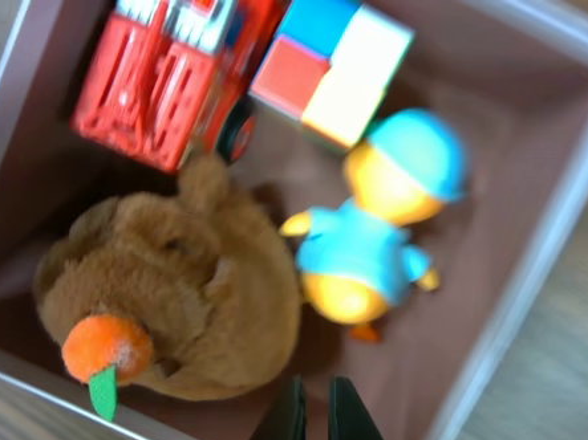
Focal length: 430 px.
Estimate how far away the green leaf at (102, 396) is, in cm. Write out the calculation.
Physical size ≈ 1.2 cm
Endpoints: (102, 370), (102, 416)
Apparent size = 416 − 370 = 46 px
Depth = focal length × physical size ÷ apparent size = 430 × 1.2 ÷ 46 = 11.2 cm
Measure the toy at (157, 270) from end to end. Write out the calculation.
Physical size ≈ 8.5 cm
Endpoints: (122, 198), (220, 398)
Apparent size = √((220 − 122)² + (398 − 198)²) = 223 px
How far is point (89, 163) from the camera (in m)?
0.21
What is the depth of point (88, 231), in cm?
14.0
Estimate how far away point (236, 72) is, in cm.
17.9
